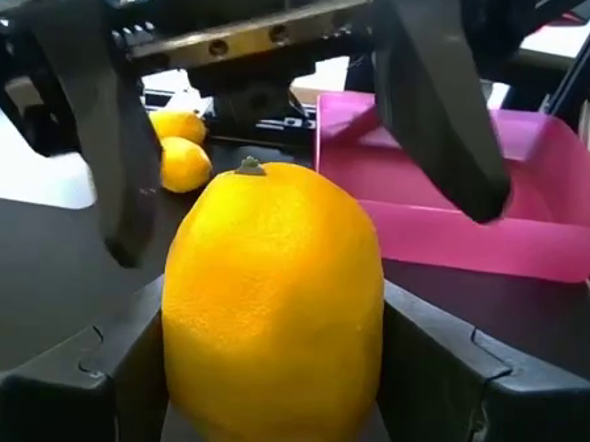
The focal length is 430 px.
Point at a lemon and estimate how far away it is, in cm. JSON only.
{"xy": [186, 166], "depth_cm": 40.6}
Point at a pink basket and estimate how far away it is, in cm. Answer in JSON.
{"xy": [541, 235], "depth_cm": 32.2}
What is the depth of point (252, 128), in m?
0.51
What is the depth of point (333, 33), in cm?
12.5
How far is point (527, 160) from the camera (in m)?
0.47
